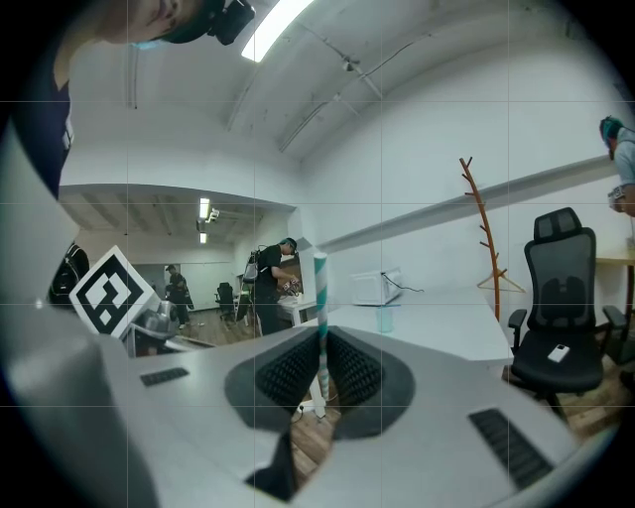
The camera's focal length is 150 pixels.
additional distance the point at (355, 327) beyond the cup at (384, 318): 0.12 m
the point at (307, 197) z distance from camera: 2.30 m
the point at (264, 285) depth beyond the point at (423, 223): 0.27 m
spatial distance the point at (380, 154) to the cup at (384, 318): 1.64 m
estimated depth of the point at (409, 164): 1.20 m
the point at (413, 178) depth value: 1.19 m
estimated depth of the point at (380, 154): 1.41 m
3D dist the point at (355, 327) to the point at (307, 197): 2.07 m
